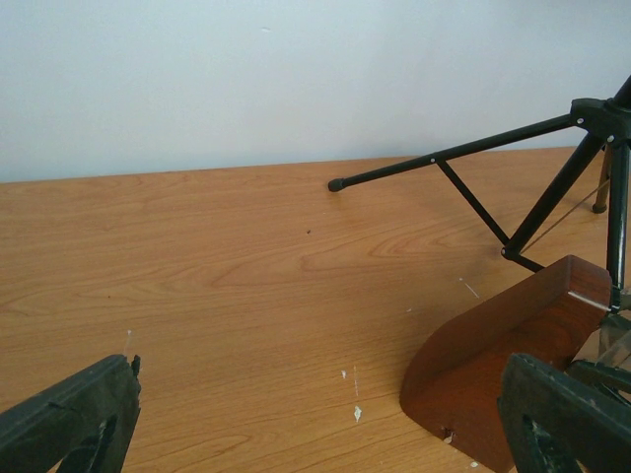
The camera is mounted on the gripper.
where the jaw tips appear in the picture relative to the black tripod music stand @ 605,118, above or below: below
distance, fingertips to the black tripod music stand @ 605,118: 390 millimeters
